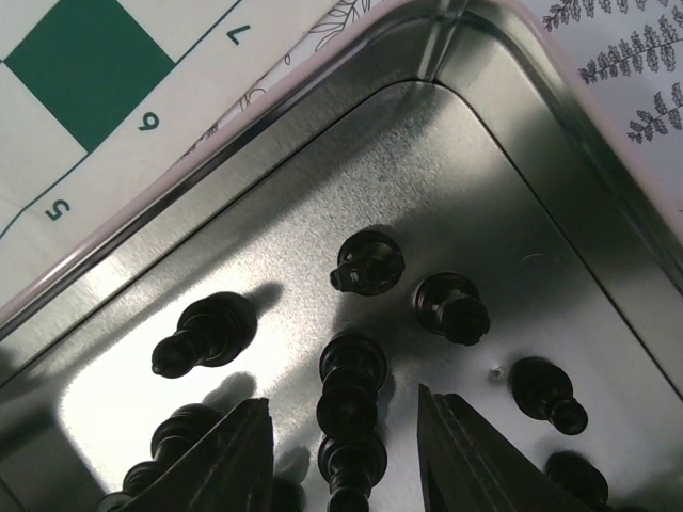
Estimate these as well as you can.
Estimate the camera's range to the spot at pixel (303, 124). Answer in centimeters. The spot at pixel (303, 124) appears at a camera distance of 13.1 centimeters.
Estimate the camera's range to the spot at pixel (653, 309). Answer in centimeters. The spot at pixel (653, 309) appears at a camera distance of 12.8 centimeters.
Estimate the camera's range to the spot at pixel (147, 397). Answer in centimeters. The spot at pixel (147, 397) appears at a camera distance of 13.9 centimeters.
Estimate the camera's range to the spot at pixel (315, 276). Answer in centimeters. The spot at pixel (315, 276) appears at a camera distance of 13.3 centimeters.
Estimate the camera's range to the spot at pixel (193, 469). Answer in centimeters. The spot at pixel (193, 469) appears at a camera distance of 6.3 centimeters.
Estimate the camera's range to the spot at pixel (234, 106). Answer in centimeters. The spot at pixel (234, 106) appears at a camera distance of 13.3 centimeters.
